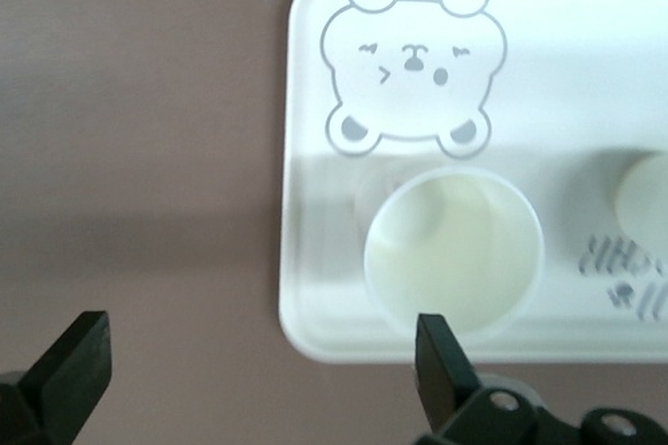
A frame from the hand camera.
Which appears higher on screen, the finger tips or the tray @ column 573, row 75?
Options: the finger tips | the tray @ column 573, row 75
the tray @ column 573, row 75
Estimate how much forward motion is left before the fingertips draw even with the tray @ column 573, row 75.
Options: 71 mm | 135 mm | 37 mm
135 mm
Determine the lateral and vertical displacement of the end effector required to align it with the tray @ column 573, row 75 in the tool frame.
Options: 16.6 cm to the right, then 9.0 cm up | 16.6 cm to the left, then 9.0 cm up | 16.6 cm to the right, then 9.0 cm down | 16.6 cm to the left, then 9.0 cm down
16.6 cm to the right, then 9.0 cm up
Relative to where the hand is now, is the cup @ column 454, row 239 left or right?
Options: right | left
right
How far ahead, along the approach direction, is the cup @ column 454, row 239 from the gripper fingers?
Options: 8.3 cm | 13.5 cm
13.5 cm
